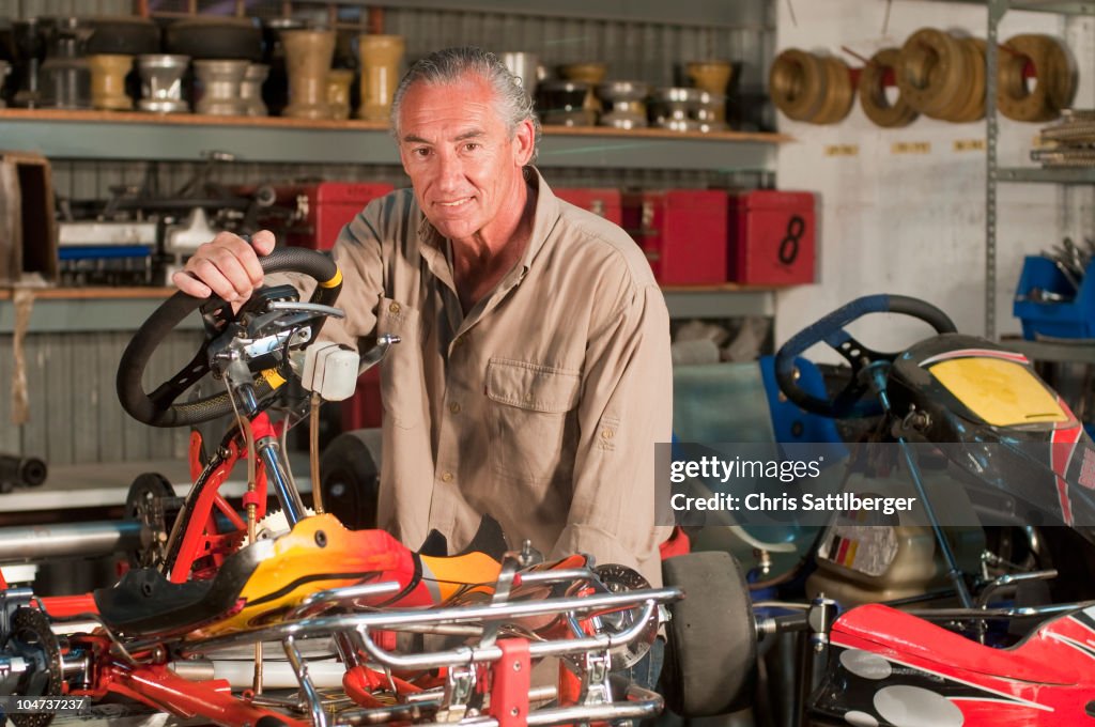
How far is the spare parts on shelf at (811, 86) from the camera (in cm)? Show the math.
Opposite edges: (768, 86), (854, 86)
True size ≈ 33.1 cm
Apparent size = 854 − 768 = 86 px
Focal length ≈ 1470 px
Distance from the camera = focal length × true size ÷ apparent size = 1470 × 33.1 ÷ 86 = 565.8 cm
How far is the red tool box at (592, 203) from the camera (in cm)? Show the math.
Opposite edges: (553, 188), (622, 219)
True size ≈ 26.2 cm
Apparent size = √((622 − 553)² + (219 − 188)²) = 76 px
Distance from the camera = focal length × true size ÷ apparent size = 1470 × 26.2 ÷ 76 = 506.8 cm
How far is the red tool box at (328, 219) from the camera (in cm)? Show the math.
Opposite edges: (275, 188), (394, 188)
True size ≈ 37.6 cm
Apparent size = 394 − 275 = 119 px
Distance from the camera = focal length × true size ÷ apparent size = 1470 × 37.6 ÷ 119 = 464.5 cm
